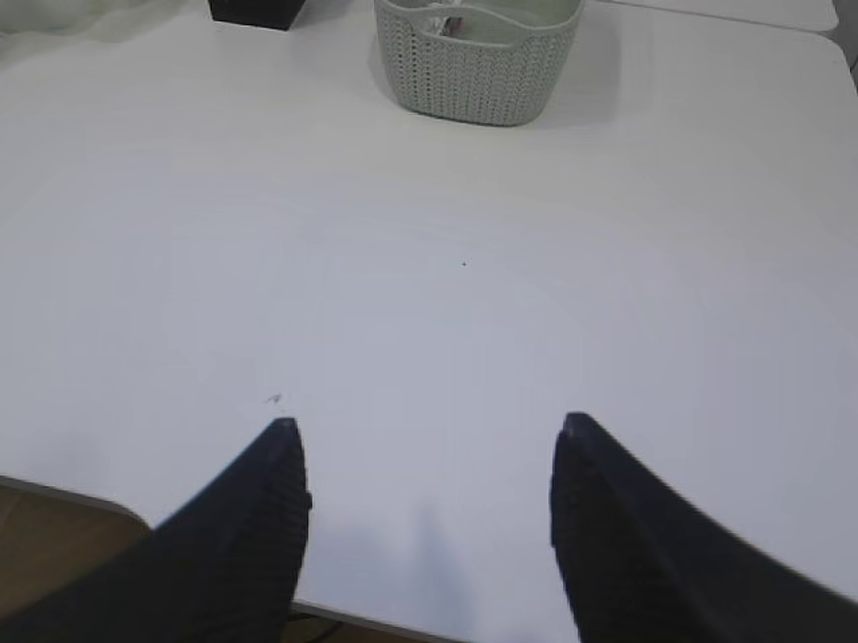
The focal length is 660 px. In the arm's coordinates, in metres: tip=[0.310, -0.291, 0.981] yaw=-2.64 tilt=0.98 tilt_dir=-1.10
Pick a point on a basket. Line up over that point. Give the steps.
Basket: at (475, 60)
Spot straight below the gripper: (397, 597)
Gap right in the image ≈ 0.051 m
Gap up in the image ≈ 0.345 m
Image right, in the arm's axes = (cos(yaw), sin(yaw)) = (cos(-2.64), sin(-2.64)) = (-0.877, -0.481)
Image up, in the arm's axes = (-sin(yaw), cos(yaw)) = (0.481, -0.877)
Move = gap right × image right + gap up × image up = 0.051 × (-0.877, -0.481) + 0.345 × (0.481, -0.877) = (0.121, -0.327) m
Goal = tip + move = (0.310, -0.291) + (0.121, -0.327) = (0.431, -0.618) m
Length of the move = √(0.121² + (-0.327)²) = 0.349 m
Already lined up (within 0.02 m)? 0.349 ≥ 0.02, so no
